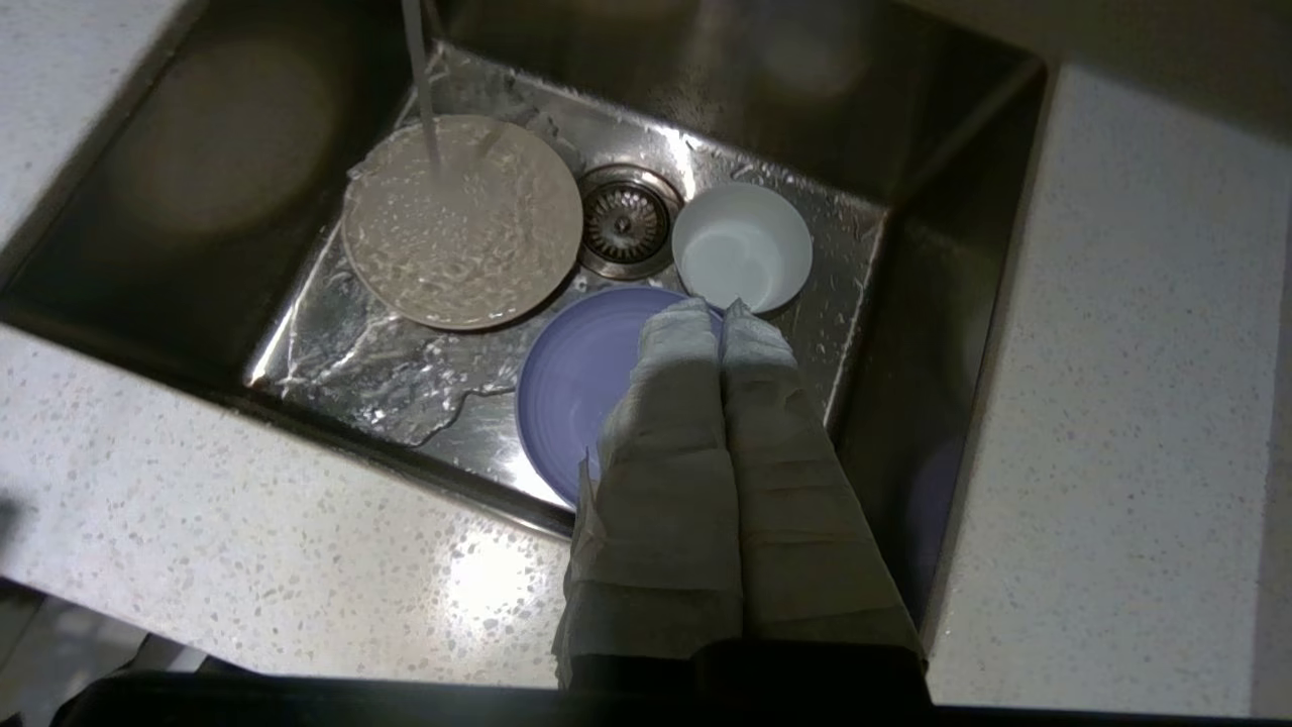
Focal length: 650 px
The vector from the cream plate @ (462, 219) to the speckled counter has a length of 31.8cm.
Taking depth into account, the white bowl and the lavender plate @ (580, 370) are 19.0cm apart.
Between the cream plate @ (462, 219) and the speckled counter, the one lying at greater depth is the cream plate.
